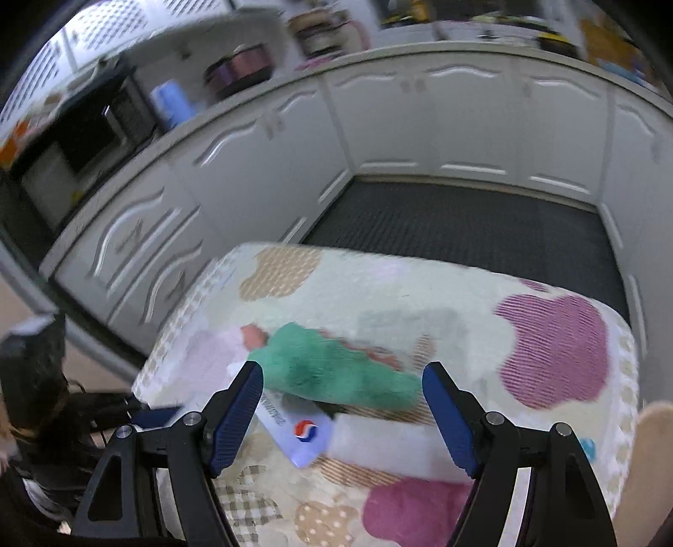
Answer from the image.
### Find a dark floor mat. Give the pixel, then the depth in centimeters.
<462, 222>, 97.6 cm

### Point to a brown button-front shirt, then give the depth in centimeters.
I don't see the brown button-front shirt anywhere in the frame.

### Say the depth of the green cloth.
around 15.7 cm

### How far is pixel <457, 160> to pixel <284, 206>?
around 84.1 cm

